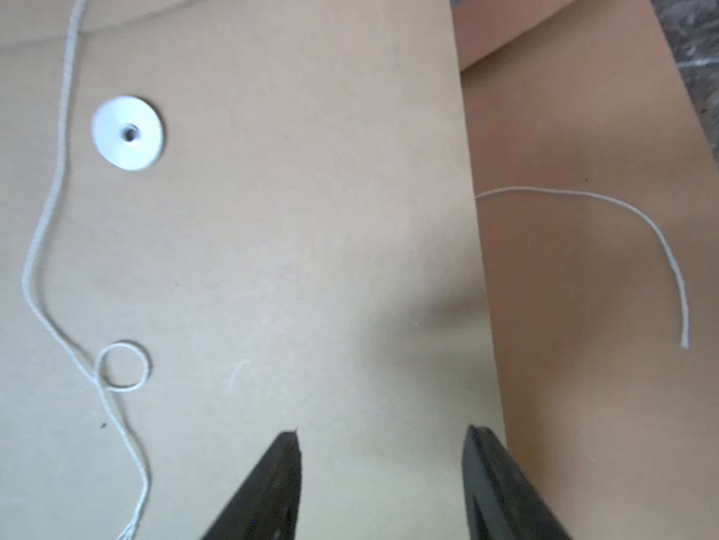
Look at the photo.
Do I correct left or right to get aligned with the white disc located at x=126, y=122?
left
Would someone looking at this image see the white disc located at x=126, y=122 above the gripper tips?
yes
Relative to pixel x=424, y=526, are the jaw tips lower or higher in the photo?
higher
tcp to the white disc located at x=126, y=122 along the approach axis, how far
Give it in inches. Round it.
3 in
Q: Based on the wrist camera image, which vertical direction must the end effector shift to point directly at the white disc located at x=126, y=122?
up
